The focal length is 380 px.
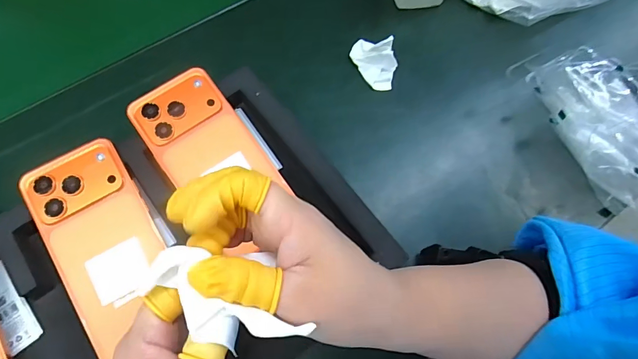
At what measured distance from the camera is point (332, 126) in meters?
0.36

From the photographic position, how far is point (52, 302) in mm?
290

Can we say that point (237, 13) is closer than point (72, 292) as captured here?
No

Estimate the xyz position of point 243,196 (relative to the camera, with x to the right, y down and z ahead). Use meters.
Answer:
(-0.036, 0.008, 0.178)

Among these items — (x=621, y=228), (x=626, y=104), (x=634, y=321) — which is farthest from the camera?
(x=626, y=104)

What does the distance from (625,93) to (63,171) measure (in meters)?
0.52

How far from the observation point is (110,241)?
0.29 meters

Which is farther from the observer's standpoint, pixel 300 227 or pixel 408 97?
pixel 408 97

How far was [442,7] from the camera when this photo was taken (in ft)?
1.41

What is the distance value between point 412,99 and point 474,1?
13.8 cm

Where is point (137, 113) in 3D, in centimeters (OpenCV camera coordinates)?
(-15.2, -5.5, 30.6)

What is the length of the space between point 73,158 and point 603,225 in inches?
17.94

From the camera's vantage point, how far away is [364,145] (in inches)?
14.34

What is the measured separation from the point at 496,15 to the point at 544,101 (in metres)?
0.11

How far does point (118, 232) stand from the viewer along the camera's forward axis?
11.35 inches

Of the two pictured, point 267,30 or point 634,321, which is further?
point 267,30

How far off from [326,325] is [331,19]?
0.34 metres

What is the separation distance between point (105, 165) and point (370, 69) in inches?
10.26

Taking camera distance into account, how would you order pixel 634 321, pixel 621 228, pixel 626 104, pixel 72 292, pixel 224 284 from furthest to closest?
pixel 626 104, pixel 621 228, pixel 72 292, pixel 634 321, pixel 224 284

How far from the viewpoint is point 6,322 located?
278 millimetres

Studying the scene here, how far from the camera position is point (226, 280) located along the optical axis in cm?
16.4

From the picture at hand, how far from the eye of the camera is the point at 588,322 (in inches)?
8.07

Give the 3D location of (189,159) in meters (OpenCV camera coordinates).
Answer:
(-0.109, -0.017, 0.310)
